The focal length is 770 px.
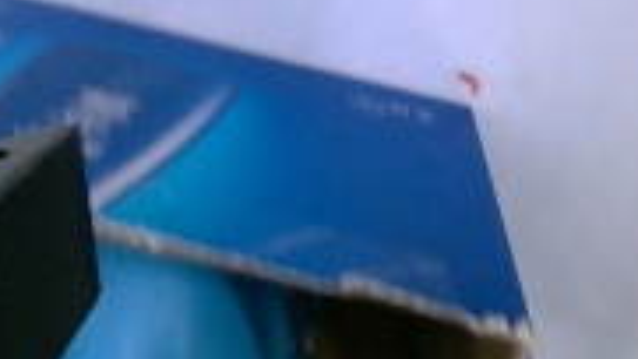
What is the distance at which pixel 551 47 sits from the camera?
30.8cm

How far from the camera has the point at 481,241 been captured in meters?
0.207

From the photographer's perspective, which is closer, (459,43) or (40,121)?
(40,121)

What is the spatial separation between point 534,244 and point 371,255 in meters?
0.179

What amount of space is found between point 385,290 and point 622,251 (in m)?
0.208

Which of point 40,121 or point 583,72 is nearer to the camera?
point 40,121

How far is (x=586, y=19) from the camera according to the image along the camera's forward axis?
302 millimetres

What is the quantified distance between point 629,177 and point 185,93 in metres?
0.196

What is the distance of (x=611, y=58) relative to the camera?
30.7 cm

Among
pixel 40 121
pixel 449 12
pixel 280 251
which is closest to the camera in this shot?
pixel 280 251

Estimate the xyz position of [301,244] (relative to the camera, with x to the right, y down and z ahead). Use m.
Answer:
(-0.004, 0.015, 0.182)

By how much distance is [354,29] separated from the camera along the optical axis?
1.024ft

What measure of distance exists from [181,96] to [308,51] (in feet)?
0.266

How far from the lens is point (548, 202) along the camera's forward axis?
0.334 meters

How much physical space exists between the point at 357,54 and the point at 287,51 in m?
0.029

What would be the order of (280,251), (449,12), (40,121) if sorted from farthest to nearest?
(449,12) > (40,121) > (280,251)

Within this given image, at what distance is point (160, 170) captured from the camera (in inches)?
7.88

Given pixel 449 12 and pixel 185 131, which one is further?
pixel 449 12

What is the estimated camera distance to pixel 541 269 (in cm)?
34.7

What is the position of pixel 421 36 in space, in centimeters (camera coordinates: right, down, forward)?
(4.3, -5.9, 31.1)

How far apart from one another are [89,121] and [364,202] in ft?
0.262

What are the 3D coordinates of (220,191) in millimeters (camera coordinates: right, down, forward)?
(-25, 3, 198)

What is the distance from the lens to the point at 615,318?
0.354 m
